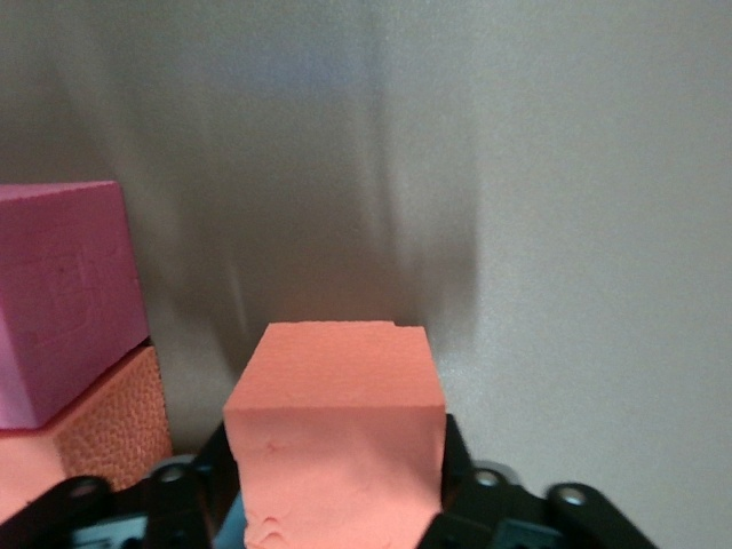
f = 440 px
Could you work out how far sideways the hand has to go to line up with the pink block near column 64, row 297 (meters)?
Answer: Left 0.08 m
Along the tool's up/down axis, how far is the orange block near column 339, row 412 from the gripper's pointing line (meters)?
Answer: Up 0.03 m
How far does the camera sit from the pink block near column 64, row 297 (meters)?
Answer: 0.13 m
